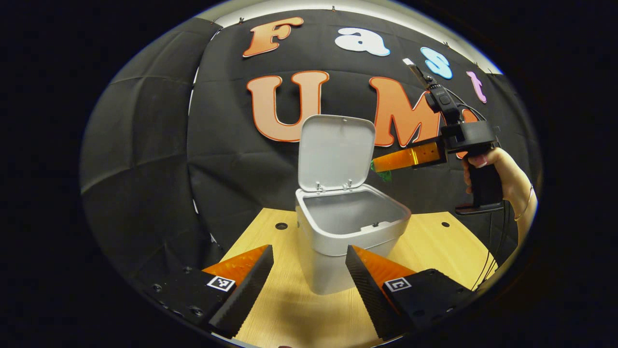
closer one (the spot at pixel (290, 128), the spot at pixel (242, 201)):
the spot at pixel (290, 128)
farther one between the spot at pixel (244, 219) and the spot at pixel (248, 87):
the spot at pixel (244, 219)
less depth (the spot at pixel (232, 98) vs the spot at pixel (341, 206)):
the spot at pixel (341, 206)
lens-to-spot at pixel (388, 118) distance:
19.1 inches
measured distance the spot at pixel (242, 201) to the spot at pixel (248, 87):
24.9 inches
